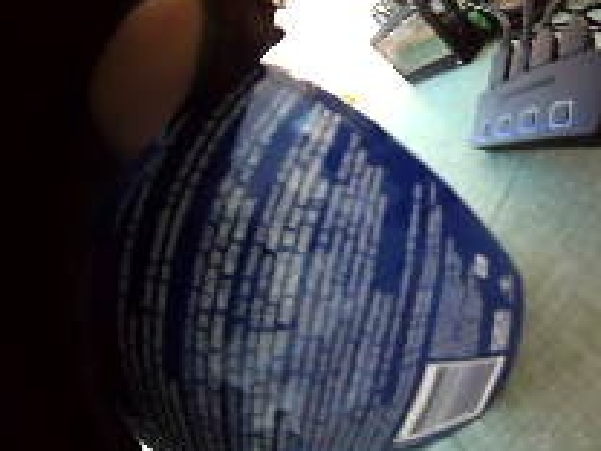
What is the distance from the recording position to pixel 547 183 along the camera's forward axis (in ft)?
0.22

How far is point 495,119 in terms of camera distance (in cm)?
9.0

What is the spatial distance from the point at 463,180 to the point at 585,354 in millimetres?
130

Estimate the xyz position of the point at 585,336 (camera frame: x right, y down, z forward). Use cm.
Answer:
(9.6, 4.5, 3.3)

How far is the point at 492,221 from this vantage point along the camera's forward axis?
9.7 centimetres

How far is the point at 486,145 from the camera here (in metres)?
0.10

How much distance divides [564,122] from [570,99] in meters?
0.01

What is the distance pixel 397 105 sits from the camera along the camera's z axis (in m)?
0.31

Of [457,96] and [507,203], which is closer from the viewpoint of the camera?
[507,203]

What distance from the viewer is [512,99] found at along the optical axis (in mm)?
75

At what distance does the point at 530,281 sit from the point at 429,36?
0.941ft

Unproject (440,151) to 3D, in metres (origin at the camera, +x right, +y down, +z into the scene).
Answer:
(0.110, -0.064, 0.166)

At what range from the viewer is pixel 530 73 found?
0.199ft

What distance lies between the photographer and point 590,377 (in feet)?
0.08

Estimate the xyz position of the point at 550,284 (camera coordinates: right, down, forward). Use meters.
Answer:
(0.098, 0.026, 0.055)

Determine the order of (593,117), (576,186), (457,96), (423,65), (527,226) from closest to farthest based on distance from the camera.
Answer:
(593,117) < (576,186) < (527,226) < (457,96) < (423,65)

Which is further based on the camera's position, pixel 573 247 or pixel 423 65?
pixel 423 65

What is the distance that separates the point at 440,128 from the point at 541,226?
0.482 feet

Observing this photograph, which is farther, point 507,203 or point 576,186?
point 507,203

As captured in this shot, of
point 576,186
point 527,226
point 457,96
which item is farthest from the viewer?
point 457,96

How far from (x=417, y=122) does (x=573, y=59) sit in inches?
7.84

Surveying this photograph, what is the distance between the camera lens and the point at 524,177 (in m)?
0.08

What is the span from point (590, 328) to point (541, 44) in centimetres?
14.4
